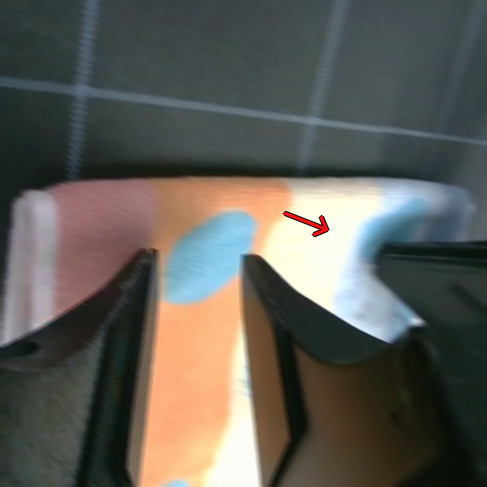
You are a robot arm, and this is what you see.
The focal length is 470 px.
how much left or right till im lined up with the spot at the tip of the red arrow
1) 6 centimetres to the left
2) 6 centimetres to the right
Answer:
2
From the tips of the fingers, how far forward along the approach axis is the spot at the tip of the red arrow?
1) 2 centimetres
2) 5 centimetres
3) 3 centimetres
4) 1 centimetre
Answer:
2
